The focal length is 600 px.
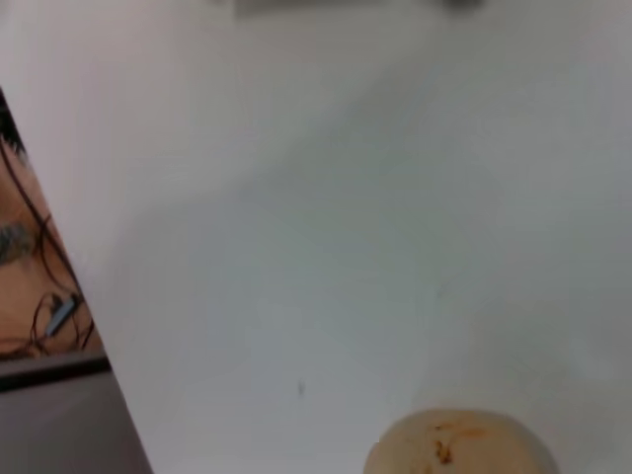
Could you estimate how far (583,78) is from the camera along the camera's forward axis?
19.8cm

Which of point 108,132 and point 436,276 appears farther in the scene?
point 108,132

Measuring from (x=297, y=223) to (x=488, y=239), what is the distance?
3.06 inches

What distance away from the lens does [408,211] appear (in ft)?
0.74

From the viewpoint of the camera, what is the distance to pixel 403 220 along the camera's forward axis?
0.741ft

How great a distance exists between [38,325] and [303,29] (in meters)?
1.25

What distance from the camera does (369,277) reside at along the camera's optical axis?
232 millimetres

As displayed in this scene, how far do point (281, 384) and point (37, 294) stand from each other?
4.012ft

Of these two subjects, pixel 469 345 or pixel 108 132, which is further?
pixel 108 132

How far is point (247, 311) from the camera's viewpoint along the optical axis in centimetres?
25.8

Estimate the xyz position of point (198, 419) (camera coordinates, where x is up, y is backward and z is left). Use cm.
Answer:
(-8.0, -26.7, 5.5)

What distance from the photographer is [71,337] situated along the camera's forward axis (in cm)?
125.8

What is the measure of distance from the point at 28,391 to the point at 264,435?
1.135ft

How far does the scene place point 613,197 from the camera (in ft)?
0.64

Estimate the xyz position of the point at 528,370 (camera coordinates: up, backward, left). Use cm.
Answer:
(-4.5, -20.4, -7.0)

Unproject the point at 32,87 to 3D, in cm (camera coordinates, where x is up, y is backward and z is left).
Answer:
(8.1, -32.5, 15.6)

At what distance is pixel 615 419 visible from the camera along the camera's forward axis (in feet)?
0.63

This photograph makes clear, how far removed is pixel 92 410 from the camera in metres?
0.54

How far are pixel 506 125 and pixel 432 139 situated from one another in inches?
1.04

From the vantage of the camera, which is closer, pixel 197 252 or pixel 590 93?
pixel 590 93

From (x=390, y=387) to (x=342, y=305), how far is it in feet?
0.12
